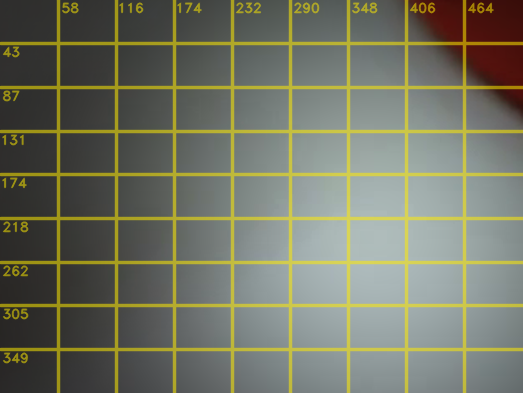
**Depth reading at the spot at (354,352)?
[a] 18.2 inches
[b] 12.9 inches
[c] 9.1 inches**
a

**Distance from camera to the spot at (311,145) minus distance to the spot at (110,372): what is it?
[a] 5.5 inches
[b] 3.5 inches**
b

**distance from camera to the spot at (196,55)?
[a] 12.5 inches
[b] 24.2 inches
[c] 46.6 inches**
b

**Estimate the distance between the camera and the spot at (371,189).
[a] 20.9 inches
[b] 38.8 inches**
a

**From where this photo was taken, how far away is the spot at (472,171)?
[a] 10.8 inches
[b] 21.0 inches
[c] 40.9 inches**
b

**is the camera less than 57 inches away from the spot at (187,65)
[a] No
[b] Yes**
b

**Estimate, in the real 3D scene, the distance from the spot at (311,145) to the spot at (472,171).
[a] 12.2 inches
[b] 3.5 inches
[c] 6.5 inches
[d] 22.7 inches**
b

